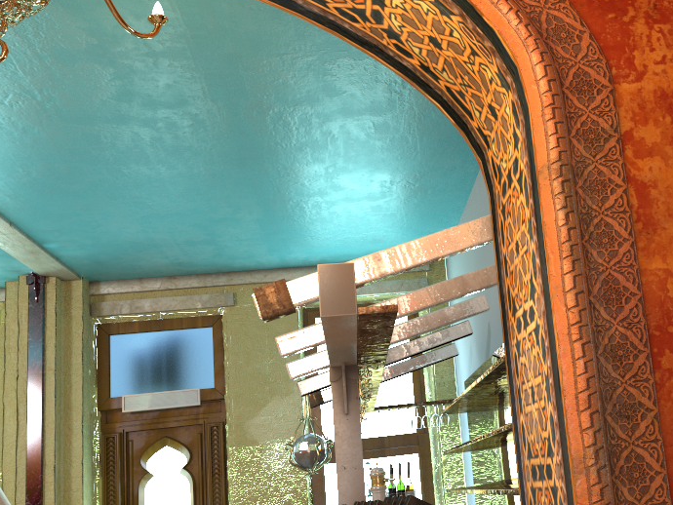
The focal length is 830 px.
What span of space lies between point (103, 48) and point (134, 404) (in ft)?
20.0

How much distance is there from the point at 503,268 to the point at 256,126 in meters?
3.36

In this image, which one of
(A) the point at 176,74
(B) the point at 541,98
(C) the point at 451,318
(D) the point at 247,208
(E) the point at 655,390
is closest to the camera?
(E) the point at 655,390

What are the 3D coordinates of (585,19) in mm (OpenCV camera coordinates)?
(1034, -991, 3453)

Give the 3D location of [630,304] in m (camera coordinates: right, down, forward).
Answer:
(1.14, 0.20, 3.09)

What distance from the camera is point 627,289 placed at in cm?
312

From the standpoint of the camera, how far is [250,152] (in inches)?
294

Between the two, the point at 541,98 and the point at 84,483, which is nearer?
the point at 541,98

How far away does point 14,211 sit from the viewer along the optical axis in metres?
8.57

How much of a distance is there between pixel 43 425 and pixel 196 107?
5.21m

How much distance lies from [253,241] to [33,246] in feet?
7.24

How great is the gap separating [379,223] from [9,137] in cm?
394

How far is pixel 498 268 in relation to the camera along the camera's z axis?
14.0ft

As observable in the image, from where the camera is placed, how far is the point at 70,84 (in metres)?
6.21

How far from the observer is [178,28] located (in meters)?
5.55

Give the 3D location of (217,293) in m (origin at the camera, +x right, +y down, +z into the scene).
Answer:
(-1.45, 0.54, 11.12)

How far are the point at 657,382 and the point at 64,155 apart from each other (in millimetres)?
5655

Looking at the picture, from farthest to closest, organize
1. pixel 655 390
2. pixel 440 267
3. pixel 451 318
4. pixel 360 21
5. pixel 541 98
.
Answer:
1. pixel 440 267
2. pixel 451 318
3. pixel 360 21
4. pixel 541 98
5. pixel 655 390

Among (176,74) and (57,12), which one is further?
(176,74)

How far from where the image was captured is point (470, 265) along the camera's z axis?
29.6ft

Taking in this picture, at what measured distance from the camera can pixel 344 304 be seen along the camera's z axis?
4.01 metres

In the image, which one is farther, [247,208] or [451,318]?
[247,208]

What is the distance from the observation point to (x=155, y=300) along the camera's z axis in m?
11.1
